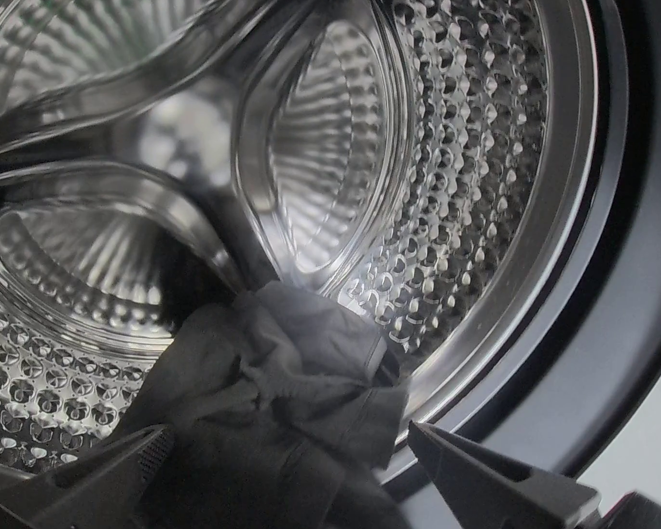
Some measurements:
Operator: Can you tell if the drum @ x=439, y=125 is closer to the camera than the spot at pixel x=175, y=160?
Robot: no
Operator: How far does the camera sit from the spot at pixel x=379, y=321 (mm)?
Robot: approximately 293 mm
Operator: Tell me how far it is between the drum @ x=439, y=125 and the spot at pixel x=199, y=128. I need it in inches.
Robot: approximately 9.1 in
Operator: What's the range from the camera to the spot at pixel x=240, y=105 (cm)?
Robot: approximately 19.3 cm
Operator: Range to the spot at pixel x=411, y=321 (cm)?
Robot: approximately 26.4 cm
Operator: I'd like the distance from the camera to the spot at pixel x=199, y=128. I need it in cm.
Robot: approximately 18.5 cm
